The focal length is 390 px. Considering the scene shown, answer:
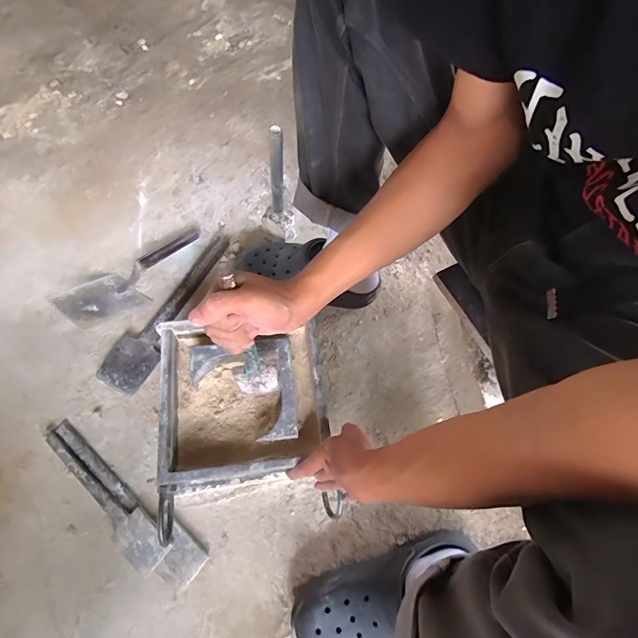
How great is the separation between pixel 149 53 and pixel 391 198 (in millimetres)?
1046

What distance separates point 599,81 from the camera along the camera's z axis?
0.211 metres

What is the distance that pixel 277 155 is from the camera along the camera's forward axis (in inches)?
23.52

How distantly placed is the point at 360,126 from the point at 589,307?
0.340 metres

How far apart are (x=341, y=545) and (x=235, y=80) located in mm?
1084

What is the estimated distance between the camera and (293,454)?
21.14 inches

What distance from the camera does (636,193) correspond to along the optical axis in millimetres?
230

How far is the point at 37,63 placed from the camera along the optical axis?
39.68 inches

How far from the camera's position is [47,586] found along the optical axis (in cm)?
56.6

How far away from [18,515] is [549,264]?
2.656 ft

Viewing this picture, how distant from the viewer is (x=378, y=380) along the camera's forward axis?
2.267 ft

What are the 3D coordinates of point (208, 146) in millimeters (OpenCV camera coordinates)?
(-255, -399, 895)

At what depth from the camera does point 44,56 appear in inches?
40.43

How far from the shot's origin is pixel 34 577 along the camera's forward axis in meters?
0.570

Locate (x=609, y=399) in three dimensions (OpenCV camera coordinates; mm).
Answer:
(140, 39, 187)

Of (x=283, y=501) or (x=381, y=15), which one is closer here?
(x=381, y=15)

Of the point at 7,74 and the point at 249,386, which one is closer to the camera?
the point at 249,386

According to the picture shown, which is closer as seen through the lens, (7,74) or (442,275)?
(442,275)

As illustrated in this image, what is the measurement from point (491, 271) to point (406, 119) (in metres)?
0.202

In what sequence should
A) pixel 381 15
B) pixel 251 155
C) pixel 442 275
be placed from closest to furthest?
1. pixel 381 15
2. pixel 442 275
3. pixel 251 155

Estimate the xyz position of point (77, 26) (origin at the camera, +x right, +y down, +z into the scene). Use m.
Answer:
(-0.682, -0.825, 1.092)

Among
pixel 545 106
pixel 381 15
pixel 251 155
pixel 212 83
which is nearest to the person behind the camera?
pixel 545 106

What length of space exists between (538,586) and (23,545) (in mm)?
710
